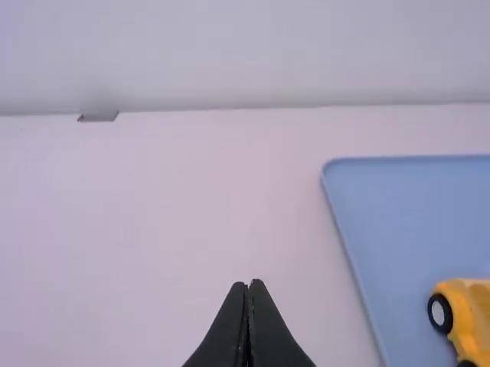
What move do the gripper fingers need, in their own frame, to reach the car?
15.1 centimetres to the right; 9.6 centimetres down; 8.5 centimetres forward

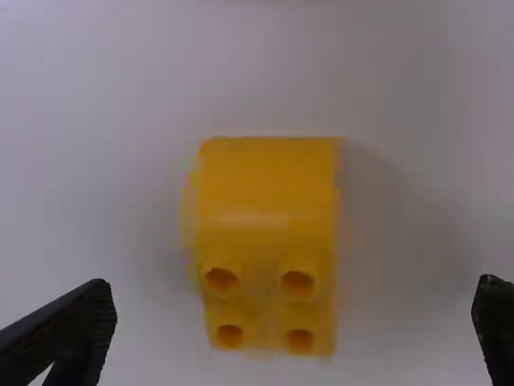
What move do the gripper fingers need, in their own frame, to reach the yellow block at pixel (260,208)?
0.6 centimetres to the left; 3.2 centimetres up; 0.8 centimetres back

